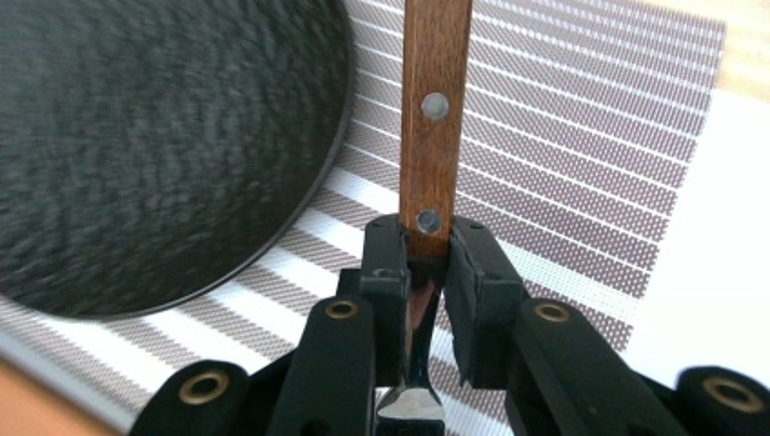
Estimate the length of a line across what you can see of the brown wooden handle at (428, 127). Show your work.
Actual size ≈ 1.2 cm
Edge pixels: (401, 127), (459, 129)
Size in pixels = √((459 - 401)² + (129 - 127)²) = 58 px
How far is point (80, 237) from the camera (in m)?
0.181
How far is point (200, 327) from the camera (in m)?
0.177
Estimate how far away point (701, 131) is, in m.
0.174
